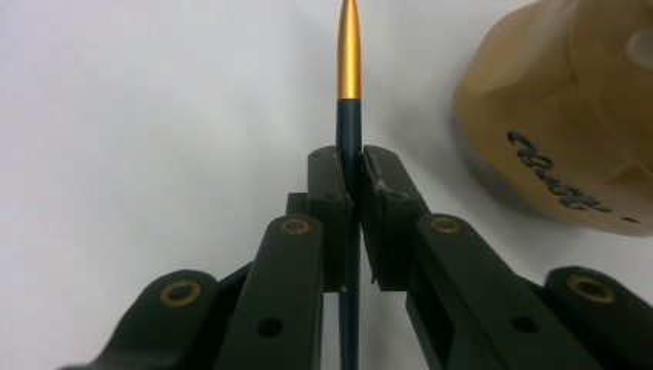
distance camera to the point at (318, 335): 0.054 metres
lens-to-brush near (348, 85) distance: 0.103 metres
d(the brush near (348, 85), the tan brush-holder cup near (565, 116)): 0.057 metres
